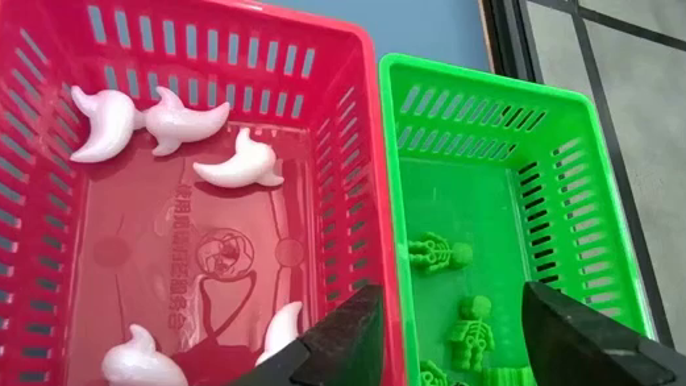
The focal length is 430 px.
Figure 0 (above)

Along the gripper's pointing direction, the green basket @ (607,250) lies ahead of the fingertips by 8.1cm.
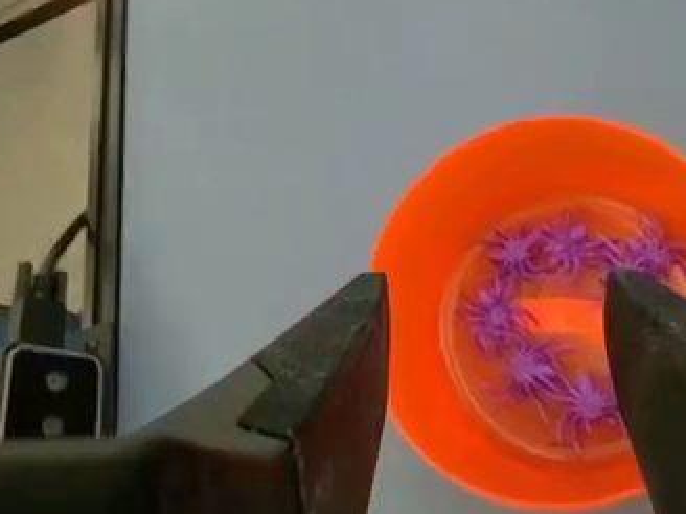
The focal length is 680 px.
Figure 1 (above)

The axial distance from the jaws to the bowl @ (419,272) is 12.3cm.
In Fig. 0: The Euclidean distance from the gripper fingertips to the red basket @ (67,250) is 13.4cm.
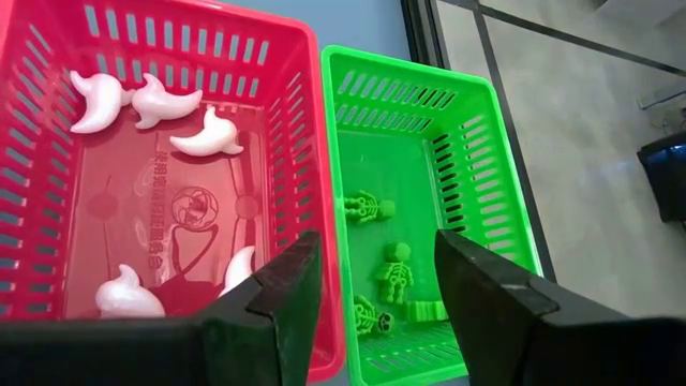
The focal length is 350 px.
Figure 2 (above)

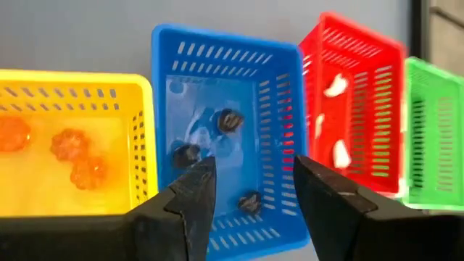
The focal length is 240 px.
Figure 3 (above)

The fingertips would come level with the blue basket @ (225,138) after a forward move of 10.1cm.
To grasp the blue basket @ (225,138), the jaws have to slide left.
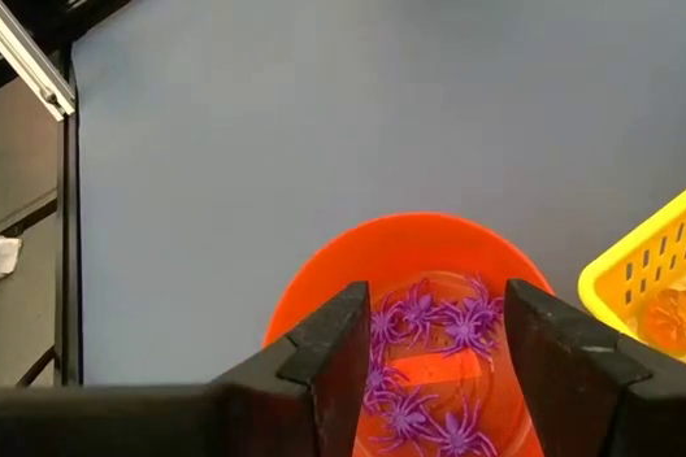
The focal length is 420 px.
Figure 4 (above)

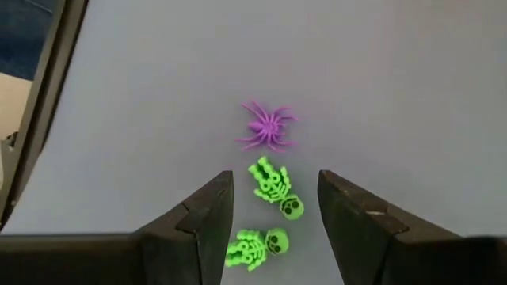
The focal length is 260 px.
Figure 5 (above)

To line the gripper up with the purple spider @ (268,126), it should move 0.2cm to the left and 1.6cm up.
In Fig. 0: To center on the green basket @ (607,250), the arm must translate right.
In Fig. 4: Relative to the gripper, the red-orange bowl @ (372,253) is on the left.
